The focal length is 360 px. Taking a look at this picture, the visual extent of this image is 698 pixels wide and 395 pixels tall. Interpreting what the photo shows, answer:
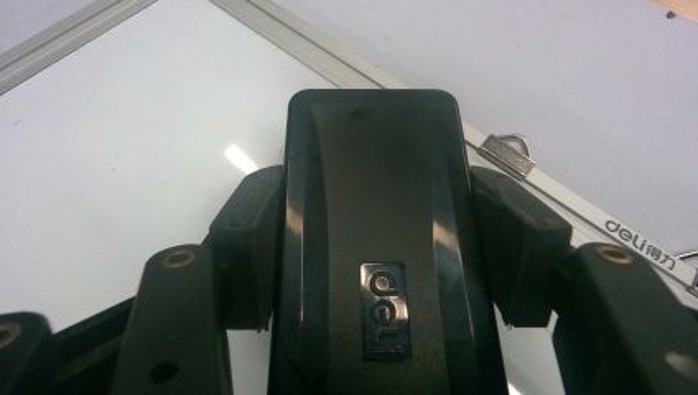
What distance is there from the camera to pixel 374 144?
0.093 metres

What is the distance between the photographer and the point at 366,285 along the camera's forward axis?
0.076m

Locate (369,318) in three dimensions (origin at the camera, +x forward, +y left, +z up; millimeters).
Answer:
(73, -4, -24)

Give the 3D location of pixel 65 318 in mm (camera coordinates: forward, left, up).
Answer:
(99, 79, -33)

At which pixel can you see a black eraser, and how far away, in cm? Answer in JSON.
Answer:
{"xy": [374, 239], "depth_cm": 8.0}

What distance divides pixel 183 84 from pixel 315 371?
0.382ft

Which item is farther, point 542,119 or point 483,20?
point 483,20

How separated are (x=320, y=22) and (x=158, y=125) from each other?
0.270ft

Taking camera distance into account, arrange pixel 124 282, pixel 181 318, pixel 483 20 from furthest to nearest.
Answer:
pixel 483 20 > pixel 124 282 > pixel 181 318

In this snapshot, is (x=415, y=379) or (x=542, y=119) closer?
(x=415, y=379)

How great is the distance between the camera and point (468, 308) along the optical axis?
0.245ft

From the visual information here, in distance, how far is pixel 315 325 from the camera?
0.072 meters

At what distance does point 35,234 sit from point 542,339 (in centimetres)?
15.3

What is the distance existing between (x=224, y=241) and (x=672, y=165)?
16.4cm

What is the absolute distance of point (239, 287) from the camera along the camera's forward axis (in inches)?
2.84

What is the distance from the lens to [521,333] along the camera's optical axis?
98mm

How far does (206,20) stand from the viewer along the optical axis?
151 mm

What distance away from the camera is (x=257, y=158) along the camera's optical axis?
123 mm
